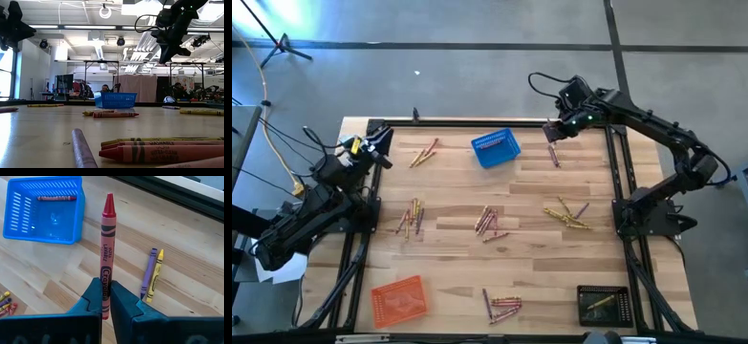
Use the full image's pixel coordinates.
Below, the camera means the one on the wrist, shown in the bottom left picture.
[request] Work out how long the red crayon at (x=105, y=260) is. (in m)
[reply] 0.080 m.
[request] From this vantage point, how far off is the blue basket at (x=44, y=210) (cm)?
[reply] 32.8 cm.
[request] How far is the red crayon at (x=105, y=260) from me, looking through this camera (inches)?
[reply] 3.6 in.
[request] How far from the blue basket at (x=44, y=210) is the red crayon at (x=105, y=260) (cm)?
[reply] 28.4 cm.
